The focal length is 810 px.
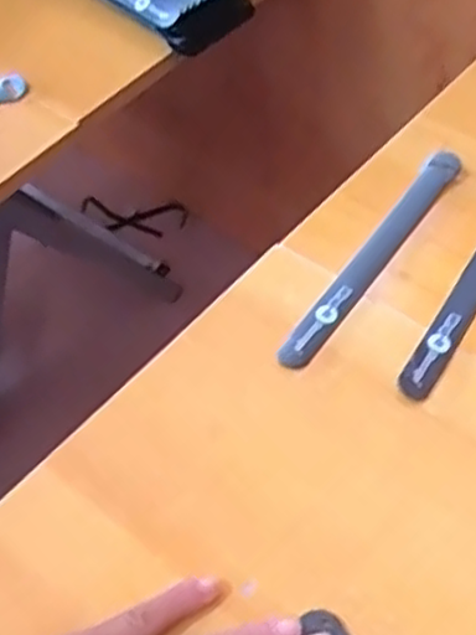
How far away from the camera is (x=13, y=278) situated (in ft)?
3.789

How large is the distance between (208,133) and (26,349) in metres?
0.424

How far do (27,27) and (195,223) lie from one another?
1.452 ft

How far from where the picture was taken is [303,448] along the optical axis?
17.20 inches

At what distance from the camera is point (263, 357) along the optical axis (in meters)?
0.472

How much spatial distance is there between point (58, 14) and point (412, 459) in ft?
2.070

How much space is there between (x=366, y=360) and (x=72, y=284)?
81.3 cm

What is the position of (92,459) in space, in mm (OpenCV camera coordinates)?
(-78, 77, 439)

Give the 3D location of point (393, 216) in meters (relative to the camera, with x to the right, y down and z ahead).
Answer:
(0.102, -0.066, 0.529)

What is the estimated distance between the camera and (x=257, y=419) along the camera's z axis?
44.9cm

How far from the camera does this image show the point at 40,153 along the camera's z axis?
61.0 cm

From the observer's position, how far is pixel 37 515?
42.7 centimetres

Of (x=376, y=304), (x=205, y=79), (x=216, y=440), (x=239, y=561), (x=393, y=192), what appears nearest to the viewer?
(x=239, y=561)

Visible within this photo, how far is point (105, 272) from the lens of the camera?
3.999 ft

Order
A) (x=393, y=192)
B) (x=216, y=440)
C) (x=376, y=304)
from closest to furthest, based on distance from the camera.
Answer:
(x=216, y=440) < (x=376, y=304) < (x=393, y=192)

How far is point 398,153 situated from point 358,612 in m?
0.320

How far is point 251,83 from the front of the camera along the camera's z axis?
1.187 meters

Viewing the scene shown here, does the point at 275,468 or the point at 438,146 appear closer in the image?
the point at 275,468

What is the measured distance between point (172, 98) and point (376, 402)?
0.812m

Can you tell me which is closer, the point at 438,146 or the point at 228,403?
the point at 228,403

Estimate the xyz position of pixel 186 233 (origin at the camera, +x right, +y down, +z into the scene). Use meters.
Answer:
(-0.077, -0.125, 1.238)

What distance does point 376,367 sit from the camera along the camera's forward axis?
1.509 ft
